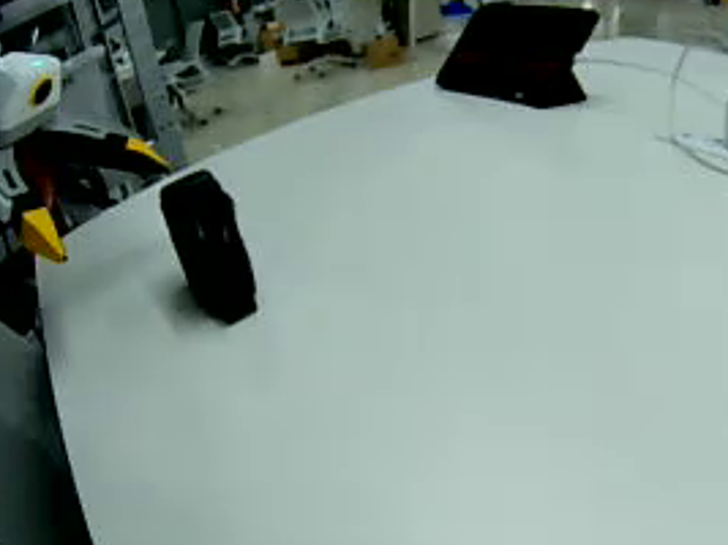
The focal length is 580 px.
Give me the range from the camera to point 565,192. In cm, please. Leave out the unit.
42.2
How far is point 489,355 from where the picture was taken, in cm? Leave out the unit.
28.5
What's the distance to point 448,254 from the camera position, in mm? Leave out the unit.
374
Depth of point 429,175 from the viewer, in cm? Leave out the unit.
48.6
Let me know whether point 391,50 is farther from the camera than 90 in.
yes
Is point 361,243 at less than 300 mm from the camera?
no
